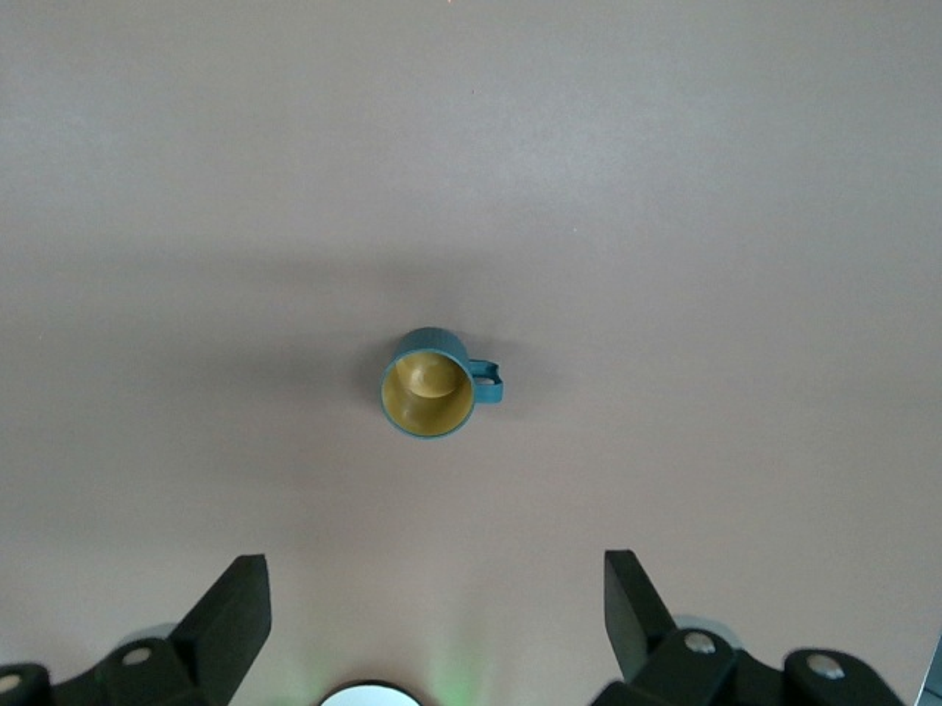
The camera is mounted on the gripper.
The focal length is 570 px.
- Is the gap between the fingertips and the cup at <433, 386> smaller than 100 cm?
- yes
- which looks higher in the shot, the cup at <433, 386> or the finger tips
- the cup at <433, 386>
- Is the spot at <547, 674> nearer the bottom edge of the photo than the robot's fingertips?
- yes
